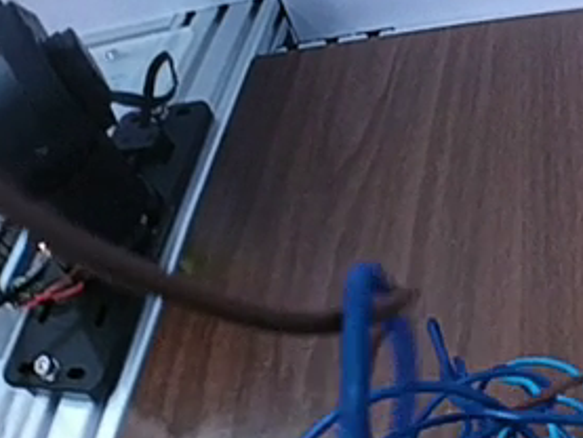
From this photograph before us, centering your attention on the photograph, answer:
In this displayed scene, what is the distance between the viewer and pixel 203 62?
1.582 feet

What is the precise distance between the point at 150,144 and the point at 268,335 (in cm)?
15.5

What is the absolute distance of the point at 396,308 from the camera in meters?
0.30

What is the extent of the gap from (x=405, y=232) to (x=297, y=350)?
0.07 metres

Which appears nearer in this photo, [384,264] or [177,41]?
[384,264]

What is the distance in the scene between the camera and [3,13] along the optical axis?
0.27 metres

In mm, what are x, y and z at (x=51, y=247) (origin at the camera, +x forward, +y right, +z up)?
(353, -123, -16)

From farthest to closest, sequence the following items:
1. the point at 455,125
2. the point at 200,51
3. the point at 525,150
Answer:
1. the point at 200,51
2. the point at 455,125
3. the point at 525,150

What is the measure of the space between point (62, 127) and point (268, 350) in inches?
5.18

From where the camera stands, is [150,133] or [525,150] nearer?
[525,150]

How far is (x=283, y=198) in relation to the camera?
0.37 meters

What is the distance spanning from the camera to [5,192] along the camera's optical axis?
30.5cm

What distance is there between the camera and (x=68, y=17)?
55.5 cm

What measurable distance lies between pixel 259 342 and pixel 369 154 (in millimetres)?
116

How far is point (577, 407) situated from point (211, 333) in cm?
16.8

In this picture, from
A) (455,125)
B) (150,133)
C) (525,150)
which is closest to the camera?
(525,150)

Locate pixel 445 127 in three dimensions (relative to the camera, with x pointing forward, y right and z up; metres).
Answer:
(0.361, 0.079, 0.047)

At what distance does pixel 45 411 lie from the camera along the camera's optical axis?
0.34 meters

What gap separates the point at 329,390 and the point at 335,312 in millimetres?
38

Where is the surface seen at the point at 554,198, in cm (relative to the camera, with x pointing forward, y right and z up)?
(30.7, 11.8, 0.8)

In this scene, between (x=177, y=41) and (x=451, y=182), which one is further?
(x=177, y=41)

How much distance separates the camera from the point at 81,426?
1.057ft

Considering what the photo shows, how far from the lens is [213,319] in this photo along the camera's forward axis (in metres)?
0.34
